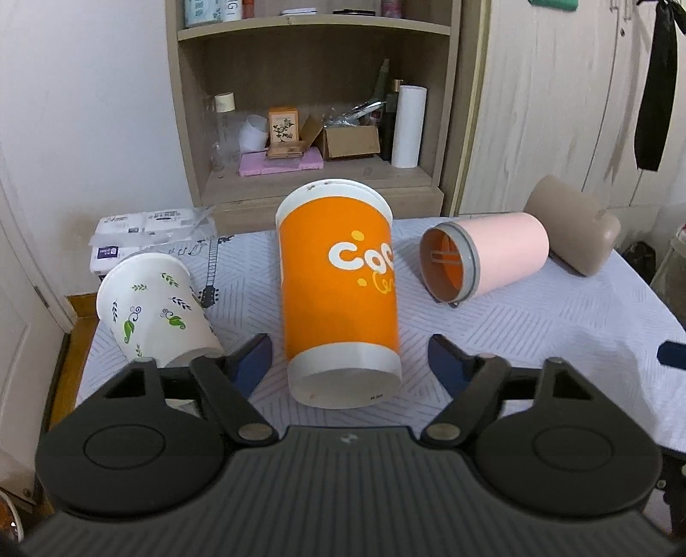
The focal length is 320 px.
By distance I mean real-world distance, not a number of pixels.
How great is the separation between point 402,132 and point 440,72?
0.16 meters

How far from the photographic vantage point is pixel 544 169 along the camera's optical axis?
585 mm

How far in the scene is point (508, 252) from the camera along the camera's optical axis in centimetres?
22.6

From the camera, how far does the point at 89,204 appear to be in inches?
31.16

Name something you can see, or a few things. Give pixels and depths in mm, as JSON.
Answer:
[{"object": "orange paper cup", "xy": [340, 291], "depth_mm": 166}, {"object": "pink tumbler", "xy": [489, 256], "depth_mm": 216}, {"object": "white leaf-print paper cup", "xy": [157, 312], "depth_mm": 154}, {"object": "tan tumbler", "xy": [570, 229], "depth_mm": 265}, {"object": "white tablecloth", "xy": [535, 325], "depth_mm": 229}]

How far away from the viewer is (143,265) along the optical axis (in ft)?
0.57

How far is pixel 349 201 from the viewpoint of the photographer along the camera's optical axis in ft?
0.70

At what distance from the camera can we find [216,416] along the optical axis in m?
0.07

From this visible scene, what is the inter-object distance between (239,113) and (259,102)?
57 millimetres

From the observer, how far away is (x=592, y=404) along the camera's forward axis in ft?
0.18

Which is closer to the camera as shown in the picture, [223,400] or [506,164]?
[223,400]

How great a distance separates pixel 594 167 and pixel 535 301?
647mm

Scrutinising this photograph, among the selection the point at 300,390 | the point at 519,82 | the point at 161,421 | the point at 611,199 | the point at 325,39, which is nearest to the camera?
the point at 161,421

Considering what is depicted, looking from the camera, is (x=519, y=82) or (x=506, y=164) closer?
(x=519, y=82)

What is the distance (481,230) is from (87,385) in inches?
12.48

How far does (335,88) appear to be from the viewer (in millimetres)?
717

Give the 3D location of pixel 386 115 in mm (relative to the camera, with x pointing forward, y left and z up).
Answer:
(643, -87, 324)

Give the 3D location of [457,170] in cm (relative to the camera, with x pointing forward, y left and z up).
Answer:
(57.5, -21.4, 18.0)
